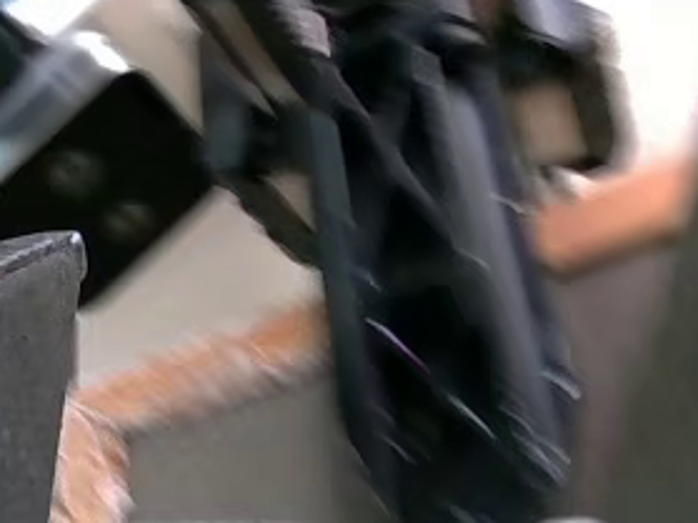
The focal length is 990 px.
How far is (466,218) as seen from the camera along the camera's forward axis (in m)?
0.120

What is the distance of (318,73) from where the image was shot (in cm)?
13.3

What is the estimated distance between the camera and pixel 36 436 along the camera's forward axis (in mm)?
89

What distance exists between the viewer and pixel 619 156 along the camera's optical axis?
15.8 cm

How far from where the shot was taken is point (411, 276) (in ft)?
0.401

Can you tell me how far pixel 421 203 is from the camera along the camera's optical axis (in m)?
0.125

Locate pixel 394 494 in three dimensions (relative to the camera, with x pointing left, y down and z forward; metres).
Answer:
(-0.005, 0.026, 0.112)

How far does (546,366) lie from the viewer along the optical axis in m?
0.111

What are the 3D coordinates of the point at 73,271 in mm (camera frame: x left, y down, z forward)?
(28, 1, 101)

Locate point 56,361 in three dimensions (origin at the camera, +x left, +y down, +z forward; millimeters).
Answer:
(29, 10, 97)

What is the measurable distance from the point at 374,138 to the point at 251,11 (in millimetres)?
23

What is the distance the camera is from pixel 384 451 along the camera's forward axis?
11.3 centimetres

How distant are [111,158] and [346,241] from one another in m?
0.084

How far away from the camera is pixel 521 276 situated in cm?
11.8

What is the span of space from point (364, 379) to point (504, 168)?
33 millimetres
